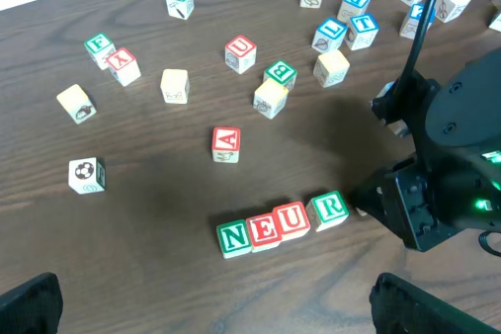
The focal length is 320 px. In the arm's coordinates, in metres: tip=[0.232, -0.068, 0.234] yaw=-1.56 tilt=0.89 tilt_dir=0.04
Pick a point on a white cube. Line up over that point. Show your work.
White cube: at (330, 31)
Going straight down, the gripper lands at: (219, 315)
Offset right in the picture ≈ 0.145 m
Offset up in the picture ≈ 0.339 m
Picture right, in the arm's axes = (cos(yaw), sin(yaw)) = (cos(-1.56), sin(-1.56)) = (0.011, -1.000)
Picture up, in the arm's axes = (-sin(yaw), cos(yaw)) = (1.000, 0.011)
Move = offset right × picture right + offset up × picture up = 0.145 × (0.011, -1.000) + 0.339 × (1.000, 0.011) = (0.341, -0.141) m
New position = tip + move = (0.232, -0.068) + (0.341, -0.141) = (0.573, -0.209) m
Distance to move = √(0.341² + (-0.141)²) = 0.369 m
Already lined up (within 0.02 m)? 0.369 ≥ 0.02, so no
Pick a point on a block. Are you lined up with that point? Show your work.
Block: at (240, 47)
Going straight down, the gripper lands at: (219, 315)
Offset right in the picture ≈ 0.026 m
Offset up in the picture ≈ 0.313 m
Picture right, in the arm's axes = (cos(yaw), sin(yaw)) = (cos(-1.56), sin(-1.56)) = (0.011, -1.000)
Picture up, in the arm's axes = (-sin(yaw), cos(yaw)) = (1.000, 0.011)
Move = offset right × picture right + offset up × picture up = 0.026 × (0.011, -1.000) + 0.313 × (1.000, 0.011) = (0.313, -0.023) m
New position = tip + move = (0.232, -0.068) + (0.313, -0.023) = (0.545, -0.091) m
Distance to move = √(0.313² + (-0.023)²) = 0.314 m
Lined up (within 0.02 m)? 0.314 ≥ 0.02, so no
